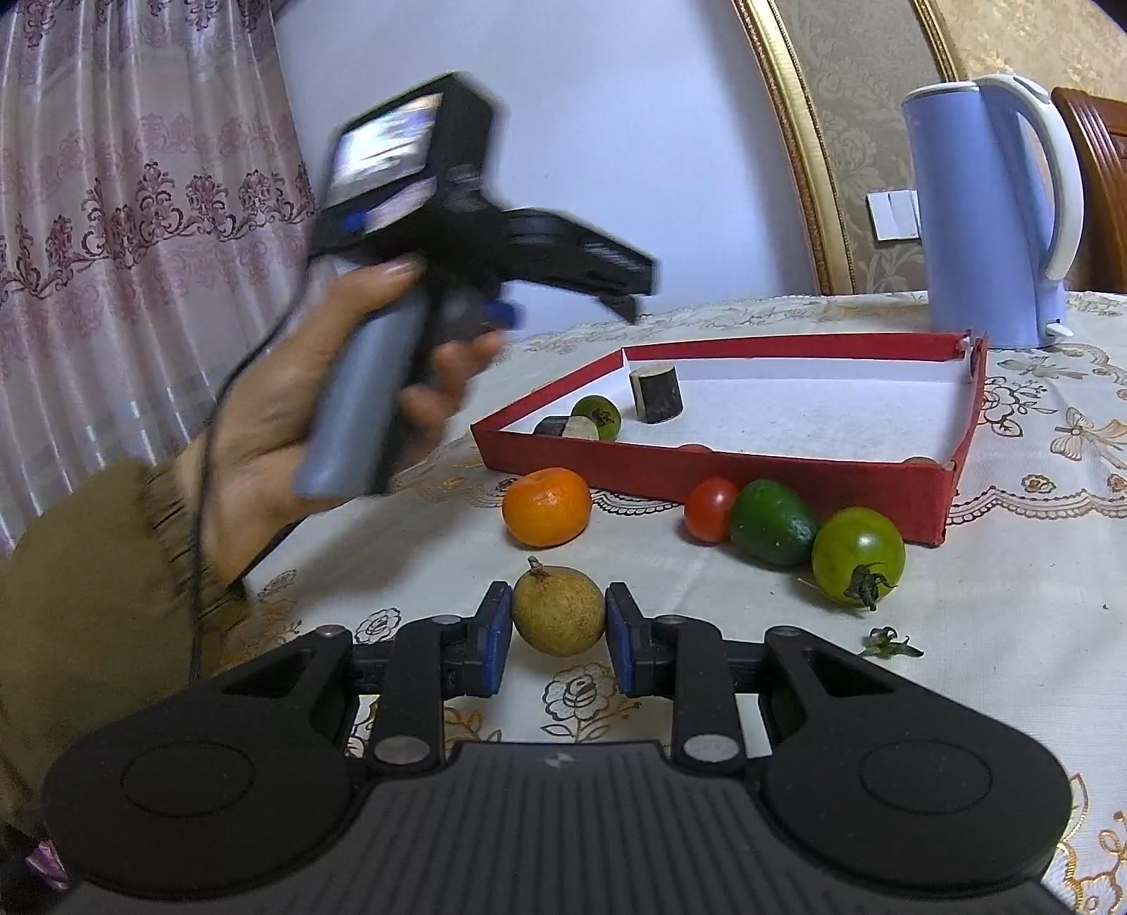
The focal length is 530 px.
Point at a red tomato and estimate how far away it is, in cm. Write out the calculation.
Position in the image: (712, 509)
Edge pixels: (701, 543), (716, 476)
Size in pixels = √((716 - 701)² + (543 - 476)²) = 69 px
True size ≈ 3.0 cm
Distance = focal length · true size / size in pixels = 530 · 3.0 / 69 = 23.0 cm
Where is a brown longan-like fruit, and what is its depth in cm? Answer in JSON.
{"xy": [558, 616], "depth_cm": 12.4}
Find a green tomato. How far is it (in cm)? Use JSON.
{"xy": [858, 557], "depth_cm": 14.8}
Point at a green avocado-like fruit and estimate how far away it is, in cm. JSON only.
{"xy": [773, 523], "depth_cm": 18.6}
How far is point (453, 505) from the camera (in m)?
0.347
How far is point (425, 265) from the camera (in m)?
0.186
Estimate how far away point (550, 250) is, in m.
0.209
